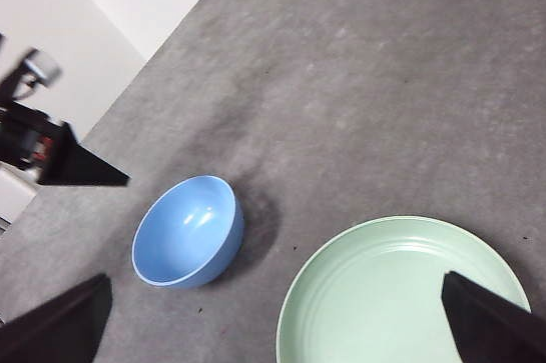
On the wrist cam picture, the green plate at (367, 350) is away from where the fingers aim, vertically, by 194 mm down.
Counting only the direction the gripper points, the green plate at (367, 350) is ahead of the jaw tips by 191 mm.
The gap between the jaw tips and the bowl at (186, 240) is about 429 mm.
Centering the tool tip on the green plate at (367, 350) calls for a sideways translation of 74 mm to the right.
